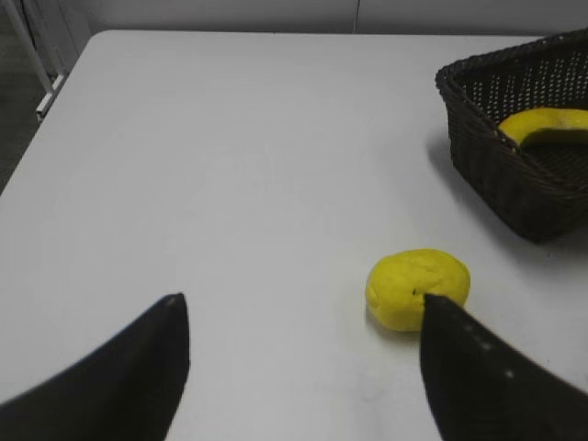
Q: For this image, determine the depth of the surface at (470, 422).
A: 6.0 centimeters B: 8.9 centimeters
A: B: 8.9 centimeters
Q: depth from camera for the surface at (490, 83)
A: 80.1 centimeters B: 27.0 centimeters C: 46.5 centimeters D: 138.0 centimeters
A: C: 46.5 centimeters
Q: Which object, the surface at (117, 231) or the surface at (477, 40), has more distance to the camera?
A: the surface at (117, 231) B: the surface at (477, 40)
A: B: the surface at (477, 40)
Q: What is the depth value of the surface at (242, 204)?
A: 46.9 centimeters B: 85.2 centimeters
A: A: 46.9 centimeters
